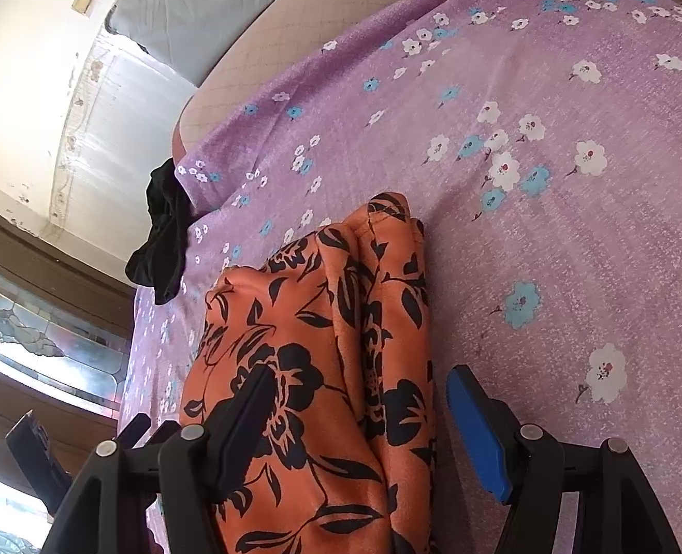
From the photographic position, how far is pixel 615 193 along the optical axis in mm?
113

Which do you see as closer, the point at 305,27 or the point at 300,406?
the point at 300,406

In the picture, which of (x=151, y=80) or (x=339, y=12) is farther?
(x=151, y=80)

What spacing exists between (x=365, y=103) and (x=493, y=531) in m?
0.418

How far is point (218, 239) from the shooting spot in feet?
1.663

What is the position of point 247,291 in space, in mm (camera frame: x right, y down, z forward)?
(-76, 11, 252)

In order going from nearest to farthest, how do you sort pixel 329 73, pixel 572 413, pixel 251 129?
pixel 572 413
pixel 329 73
pixel 251 129

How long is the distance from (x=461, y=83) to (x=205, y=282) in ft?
1.487

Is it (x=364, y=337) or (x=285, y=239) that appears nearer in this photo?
(x=364, y=337)

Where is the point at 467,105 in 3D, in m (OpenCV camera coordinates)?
(0.102, -0.141, 0.219)

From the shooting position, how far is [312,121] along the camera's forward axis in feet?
1.355

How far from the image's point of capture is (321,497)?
0.358 feet

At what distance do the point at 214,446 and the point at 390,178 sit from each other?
0.236 metres

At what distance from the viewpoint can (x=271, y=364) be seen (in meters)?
0.157

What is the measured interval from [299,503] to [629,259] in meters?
0.188

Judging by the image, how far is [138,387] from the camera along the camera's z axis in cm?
60.8

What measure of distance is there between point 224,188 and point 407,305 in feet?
1.818

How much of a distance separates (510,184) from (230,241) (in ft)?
1.328

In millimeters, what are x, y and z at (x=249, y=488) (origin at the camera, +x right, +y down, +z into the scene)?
(-52, 115, 141)

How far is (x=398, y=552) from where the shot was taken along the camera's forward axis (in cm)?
7.6

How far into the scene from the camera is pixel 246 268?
251 mm

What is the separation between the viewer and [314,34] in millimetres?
375

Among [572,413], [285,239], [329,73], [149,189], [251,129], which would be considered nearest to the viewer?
[572,413]
